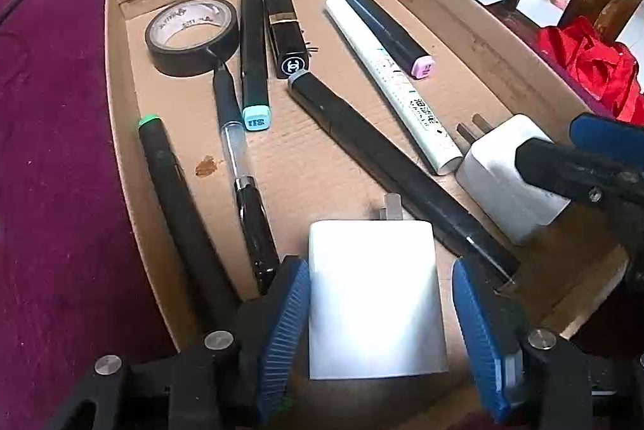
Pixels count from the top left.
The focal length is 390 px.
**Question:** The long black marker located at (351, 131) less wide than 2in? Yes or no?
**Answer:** Yes

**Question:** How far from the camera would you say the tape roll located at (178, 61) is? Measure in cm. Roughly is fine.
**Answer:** About 19cm

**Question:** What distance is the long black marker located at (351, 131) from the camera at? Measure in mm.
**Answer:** About 181mm

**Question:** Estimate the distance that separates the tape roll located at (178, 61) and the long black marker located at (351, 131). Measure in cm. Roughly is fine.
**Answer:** About 11cm

